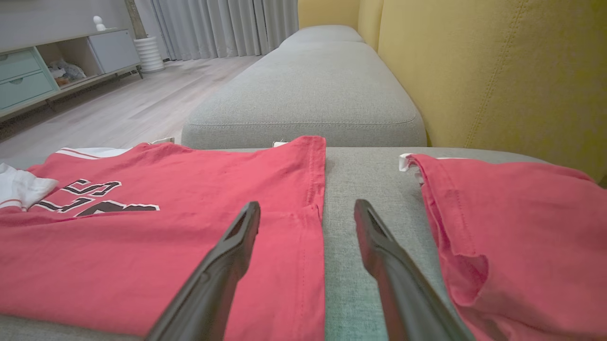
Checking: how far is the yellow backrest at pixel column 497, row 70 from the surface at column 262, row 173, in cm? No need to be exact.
About 38 cm, straight-line.
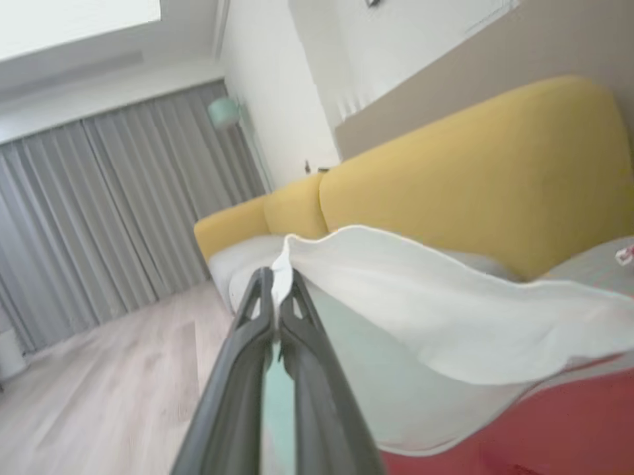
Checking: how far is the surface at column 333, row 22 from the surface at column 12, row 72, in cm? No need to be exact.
About 269 cm, straight-line.
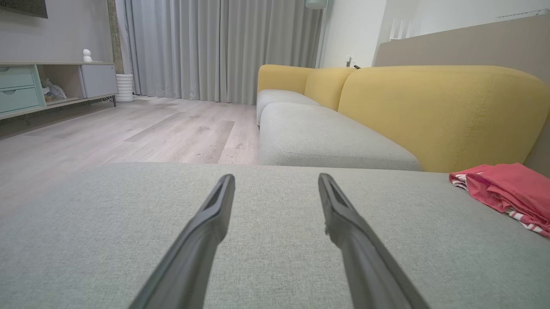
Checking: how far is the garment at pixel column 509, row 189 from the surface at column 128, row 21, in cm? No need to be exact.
About 431 cm, straight-line.
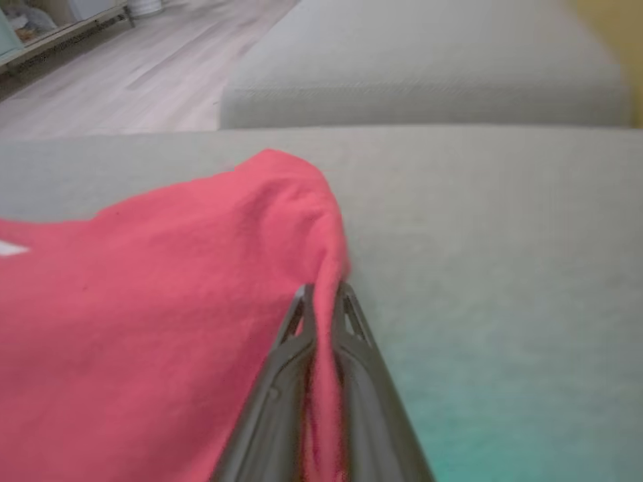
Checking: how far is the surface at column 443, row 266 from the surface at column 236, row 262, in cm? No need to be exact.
About 9 cm, straight-line.
